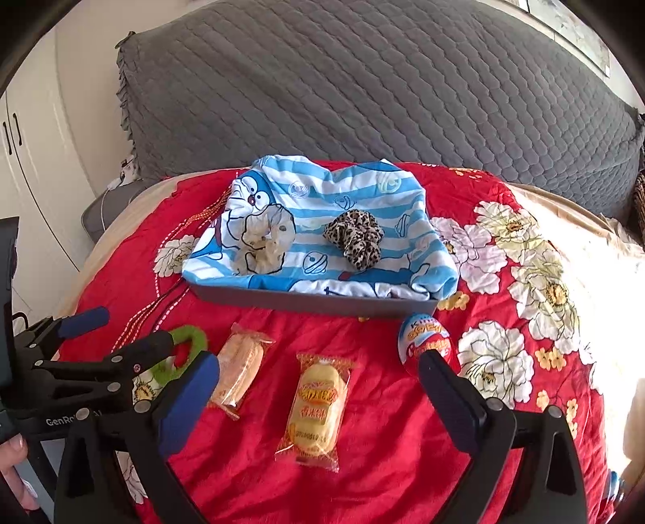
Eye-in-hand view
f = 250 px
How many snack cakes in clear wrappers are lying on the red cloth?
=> Two
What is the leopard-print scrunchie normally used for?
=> It is used for tying back hair.
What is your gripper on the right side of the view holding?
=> It isn't holding anything; its jaws are open and empty.
Depth estimate for the chocolate egg at [425, 341], please. [mm] A rough figure will do. Reply in plain English.
=> About 197 millimeters.
distance camera the grey quilted headboard cover at [363, 89]
[mm] A rough figure will do. Reply in plain English.
=> 454 millimeters.
